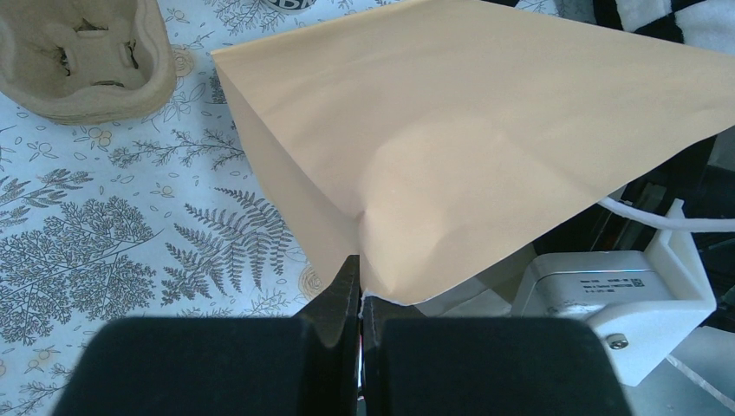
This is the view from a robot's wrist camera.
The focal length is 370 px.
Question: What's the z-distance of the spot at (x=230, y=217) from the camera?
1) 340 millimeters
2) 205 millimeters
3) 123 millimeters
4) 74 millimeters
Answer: 1

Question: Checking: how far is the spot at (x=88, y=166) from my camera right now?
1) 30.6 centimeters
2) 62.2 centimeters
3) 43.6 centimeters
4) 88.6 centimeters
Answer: 1

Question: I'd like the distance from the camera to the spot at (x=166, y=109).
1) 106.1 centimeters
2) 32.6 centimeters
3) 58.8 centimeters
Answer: 2

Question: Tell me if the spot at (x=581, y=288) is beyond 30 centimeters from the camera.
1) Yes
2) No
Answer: 2

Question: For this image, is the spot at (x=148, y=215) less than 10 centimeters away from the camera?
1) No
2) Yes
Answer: 1

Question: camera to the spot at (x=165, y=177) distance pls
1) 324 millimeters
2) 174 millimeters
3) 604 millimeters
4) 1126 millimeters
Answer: 1

